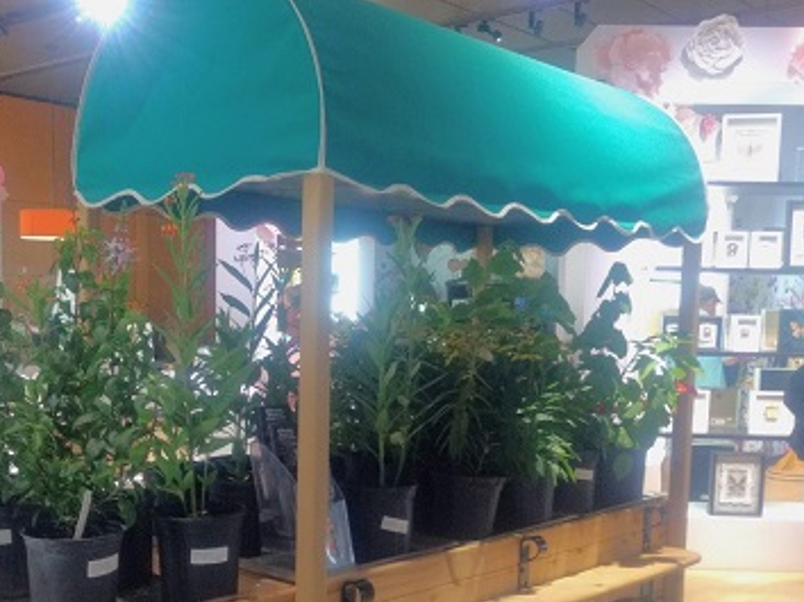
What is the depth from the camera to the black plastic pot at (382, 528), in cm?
240.2
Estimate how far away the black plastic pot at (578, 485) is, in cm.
300.0
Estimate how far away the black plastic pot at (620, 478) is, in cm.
313.3
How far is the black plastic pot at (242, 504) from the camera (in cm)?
230.5
